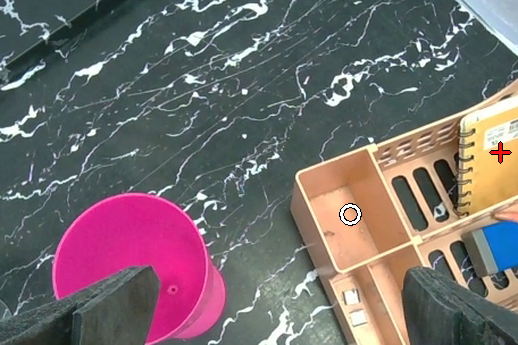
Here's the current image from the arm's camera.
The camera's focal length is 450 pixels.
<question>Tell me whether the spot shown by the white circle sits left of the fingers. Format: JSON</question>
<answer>{"answer": false}</answer>
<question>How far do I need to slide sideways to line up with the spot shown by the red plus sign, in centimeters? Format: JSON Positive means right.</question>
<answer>{"right_cm": 18.8}</answer>
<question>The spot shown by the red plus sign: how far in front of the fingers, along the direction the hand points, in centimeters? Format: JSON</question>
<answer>{"answer_cm": 21.2}</answer>
